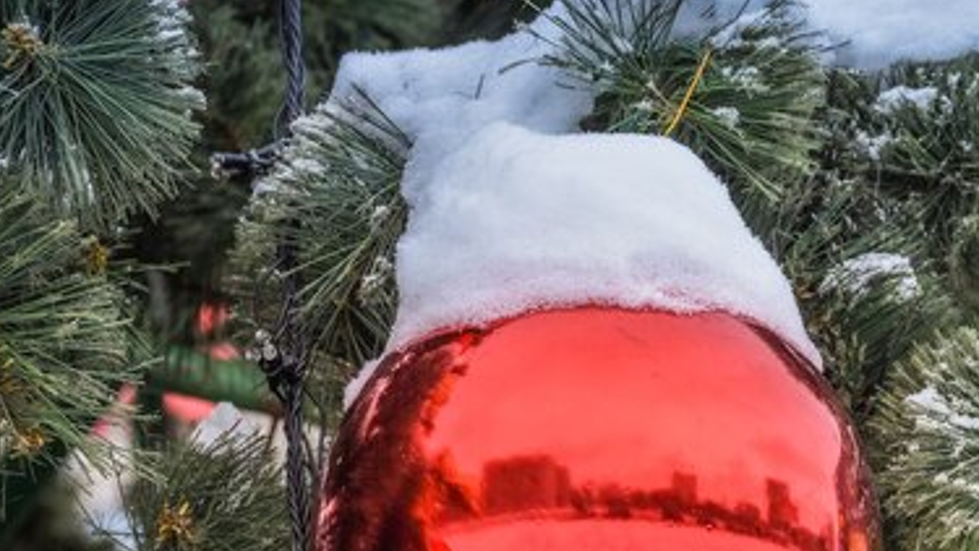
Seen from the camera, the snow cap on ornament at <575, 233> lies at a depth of 78.7 cm.
